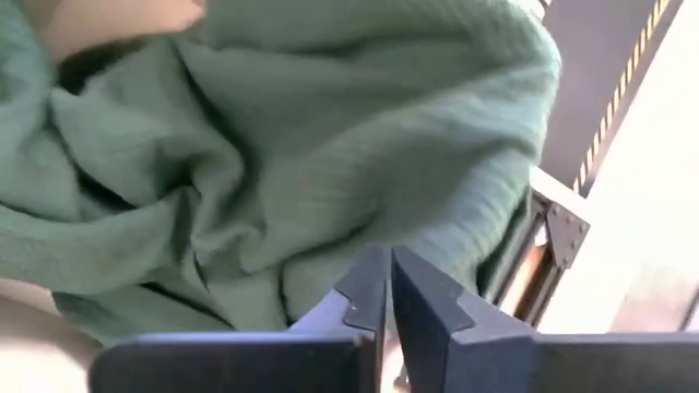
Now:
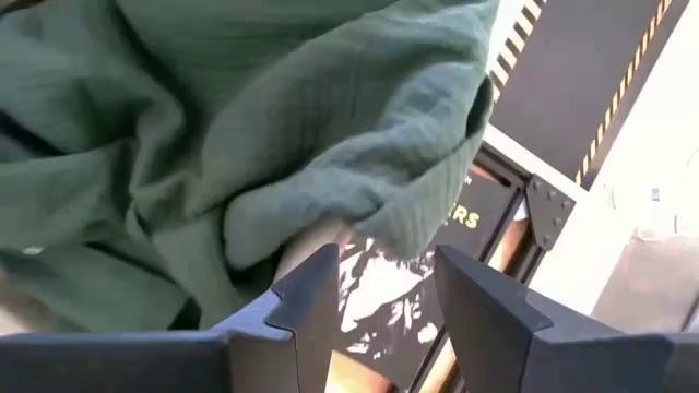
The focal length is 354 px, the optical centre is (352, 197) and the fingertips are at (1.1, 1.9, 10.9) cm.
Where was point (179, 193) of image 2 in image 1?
[238, 245]
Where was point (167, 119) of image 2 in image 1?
[228, 171]
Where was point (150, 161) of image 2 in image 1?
[211, 212]
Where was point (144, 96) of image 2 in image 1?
[209, 149]
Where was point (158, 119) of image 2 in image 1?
[219, 170]
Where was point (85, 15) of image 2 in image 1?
[159, 76]
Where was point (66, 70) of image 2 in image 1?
[147, 132]
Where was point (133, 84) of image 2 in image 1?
[201, 138]
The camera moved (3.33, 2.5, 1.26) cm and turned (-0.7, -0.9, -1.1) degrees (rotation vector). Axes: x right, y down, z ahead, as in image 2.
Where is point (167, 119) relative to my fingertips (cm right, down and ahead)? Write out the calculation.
Match in image 1: (228, 171)
Lens distortion: small
With the camera's turn undone = (228, 171) rotated by (0.7, 0.9, 1.1) degrees = (235, 164)
Parallax in x = 235 - 167 = 68 px
Pixels from centre = 235 - 352 = -117 px
Depth = (focal length * move right - pixels from centre * move ahead) / parallax = (354 * 3.33 - (-117) * 1.26) / 68 = (1178.82 - (-147.42)) / 68 = 1326.24 / 68 = 19.5 cm
Right of the camera = (x - centre x) * depth / focal length = (167 - 352) * 19.5 / 354 = -10.2 cm
Down from the camera = (y - centre y) * depth / focal length = (119 - 197) * 19.5 / 354 = -4.3 cm
Offset = (right, down, depth) - fingertips = (-10.2, -4.3, 19.5) - (1.1, 1.9, 10.9) = (-11.3, -6.2, 8.6) cm
Between the fingers? no
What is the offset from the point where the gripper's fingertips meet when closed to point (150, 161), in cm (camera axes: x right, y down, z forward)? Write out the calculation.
Match in image 1: (211, 212)
Lens distortion: small
With the camera's turn undone = (211, 212) rotated by (0.7, 0.9, 1.1) degrees = (217, 205)
Parallax in x = 217 - 150 = 67 px
Pixels from centre = 217 - 352 = -135 px
Depth = (focal length * move right - pixels from centre * move ahead) / parallax = (354 * 3.33 - (-135) * 1.26) / 67 = (1178.82 - (-170.1)) / 67 = 1348.92 / 67 = 20.1 cm
Right of the camera = (x - centre x) * depth / focal length = (150 - 352) * 20.1 / 354 = -11.5 cm
Down from the camera = (y - centre y) * depth / focal length = (161 - 197) * 20.1 / 354 = -2.0 cm
Offset = (right, down, depth) - fingertips = (-11.5, -2.0, 20.1) - (1.1, 1.9, 10.9) = (-12.6, -3.9, 9.2) cm
Between the fingers? no
